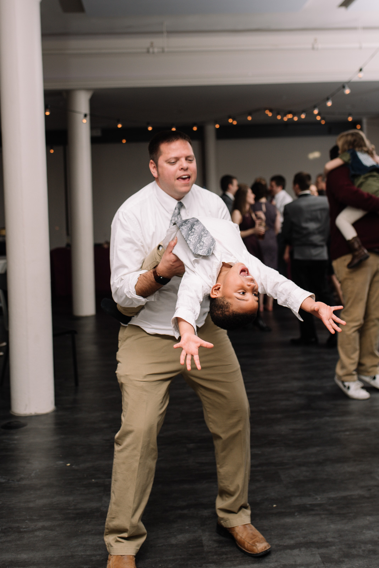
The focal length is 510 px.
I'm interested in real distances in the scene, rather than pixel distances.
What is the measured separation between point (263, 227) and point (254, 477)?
3211 mm

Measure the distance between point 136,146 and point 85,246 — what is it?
5534mm

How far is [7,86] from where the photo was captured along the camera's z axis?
3160mm

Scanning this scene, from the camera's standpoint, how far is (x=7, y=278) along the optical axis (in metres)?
3.31

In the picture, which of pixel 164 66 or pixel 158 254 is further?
pixel 164 66

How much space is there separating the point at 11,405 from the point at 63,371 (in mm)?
926

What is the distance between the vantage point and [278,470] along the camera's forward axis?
2451mm

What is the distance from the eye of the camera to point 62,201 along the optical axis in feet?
39.8

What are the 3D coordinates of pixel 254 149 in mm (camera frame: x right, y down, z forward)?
(1531, -3166, 12148)

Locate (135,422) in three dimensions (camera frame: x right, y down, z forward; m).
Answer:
(-0.18, 0.45, 1.67)

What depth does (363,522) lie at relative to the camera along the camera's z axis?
1.99 meters

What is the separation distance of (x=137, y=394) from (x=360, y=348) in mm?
2263

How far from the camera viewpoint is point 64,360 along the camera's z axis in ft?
15.3

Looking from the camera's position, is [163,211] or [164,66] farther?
[164,66]

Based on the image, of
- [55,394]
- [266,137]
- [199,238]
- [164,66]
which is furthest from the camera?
[266,137]

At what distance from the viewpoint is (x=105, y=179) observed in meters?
12.1

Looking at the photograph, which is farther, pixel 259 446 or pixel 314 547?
pixel 259 446

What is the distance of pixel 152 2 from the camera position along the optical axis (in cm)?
597

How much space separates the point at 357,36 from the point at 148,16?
3.04m

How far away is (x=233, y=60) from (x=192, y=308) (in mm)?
6733

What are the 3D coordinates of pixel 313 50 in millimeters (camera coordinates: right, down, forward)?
(1780, -3363, 7398)

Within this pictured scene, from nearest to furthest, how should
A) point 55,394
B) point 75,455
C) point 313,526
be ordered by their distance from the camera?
point 313,526 < point 75,455 < point 55,394

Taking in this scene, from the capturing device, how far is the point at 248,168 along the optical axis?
1218 cm
